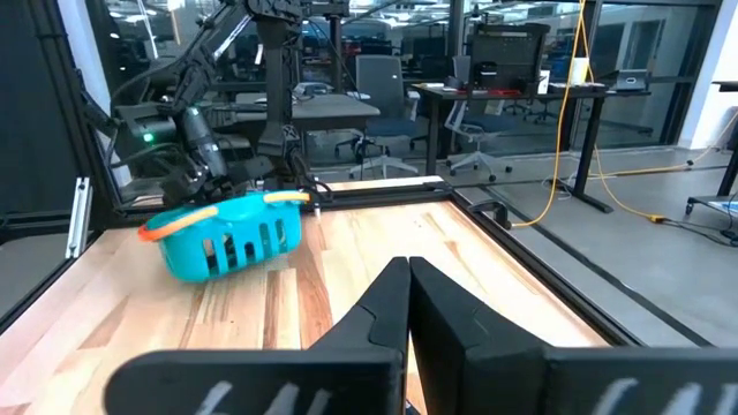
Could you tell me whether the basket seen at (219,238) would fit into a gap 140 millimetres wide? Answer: yes
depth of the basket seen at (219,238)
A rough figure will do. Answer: 0.51 metres
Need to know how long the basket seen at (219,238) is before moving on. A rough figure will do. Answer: 0.19 metres
